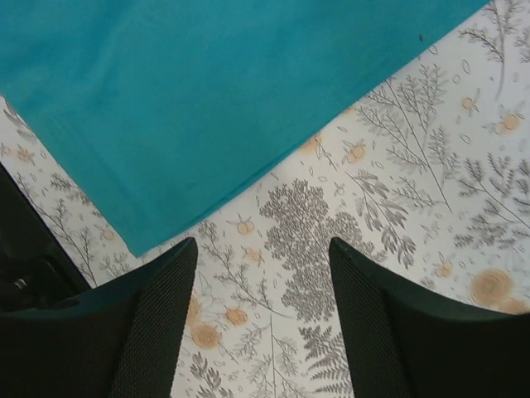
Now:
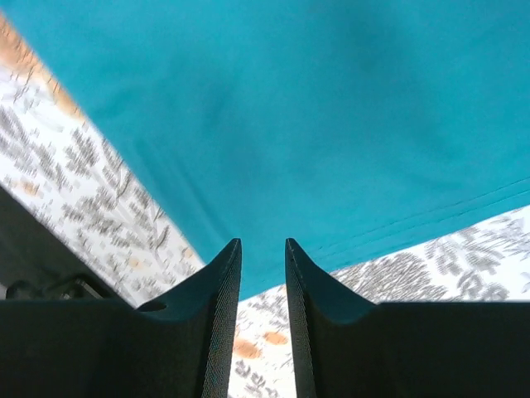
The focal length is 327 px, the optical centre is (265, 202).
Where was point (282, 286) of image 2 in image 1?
[246, 253]
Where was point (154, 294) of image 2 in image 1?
[121, 272]
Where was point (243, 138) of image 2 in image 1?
[228, 114]
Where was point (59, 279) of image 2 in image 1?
[16, 263]
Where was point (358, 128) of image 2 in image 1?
[307, 109]
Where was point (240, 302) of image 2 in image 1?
[207, 274]
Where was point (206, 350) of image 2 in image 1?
on the gripper
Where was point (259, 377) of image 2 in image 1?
[215, 374]
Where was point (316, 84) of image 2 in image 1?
[281, 77]
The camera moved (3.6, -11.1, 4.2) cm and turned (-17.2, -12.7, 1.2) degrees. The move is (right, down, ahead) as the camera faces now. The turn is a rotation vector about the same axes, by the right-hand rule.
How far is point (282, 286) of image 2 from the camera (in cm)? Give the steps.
Match in image 1: (246, 253)
Lens distortion: small
With the camera's turn undone = (246, 253) rotated by (17.2, 12.7, -1.2) degrees = (320, 153)
Disparity in y = 153 - 286 = -133 px
Pixels from centre = 153 - 202 = -49 px
Depth = (focal length * move down - pixels from centre * move ahead) / disparity = (327 * (-11.1) - (-49) * 4.2) / (-133) = (-3629.7 - (-205.8)) / (-133) = -3423.9 / (-133) = 25.7 cm
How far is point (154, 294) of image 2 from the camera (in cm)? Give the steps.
Match in image 1: (121, 272)
Lens distortion: small
With the camera's turn undone = (121, 272) rotated by (17.2, 12.7, -1.2) degrees = (204, 173)
Disparity in y = 173 - 294 = -121 px
Pixels from centre = 173 - 202 = -29 px
Depth = (focal length * move down - pixels from centre * move ahead) / disparity = (327 * (-11.1) - (-29) * 4.2) / (-121) = (-3629.7 - (-121.8)) / (-121) = -3507.9 / (-121) = 29.0 cm
